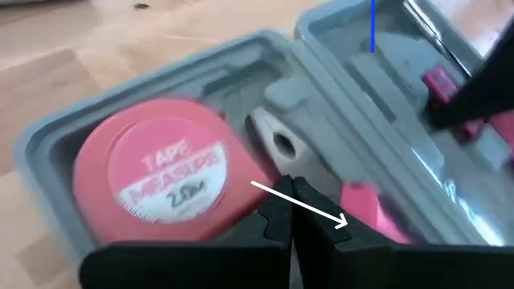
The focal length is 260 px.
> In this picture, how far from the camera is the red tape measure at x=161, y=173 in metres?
around 0.086 m
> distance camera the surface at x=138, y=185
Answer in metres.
around 0.083 m
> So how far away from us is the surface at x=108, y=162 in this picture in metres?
around 0.084 m
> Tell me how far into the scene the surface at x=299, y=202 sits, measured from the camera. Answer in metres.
around 0.085 m
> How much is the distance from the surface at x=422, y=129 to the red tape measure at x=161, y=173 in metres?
around 0.142 m
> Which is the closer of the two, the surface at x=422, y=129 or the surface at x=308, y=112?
the surface at x=308, y=112
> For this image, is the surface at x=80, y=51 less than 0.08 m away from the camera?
no
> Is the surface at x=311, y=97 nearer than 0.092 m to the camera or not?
no
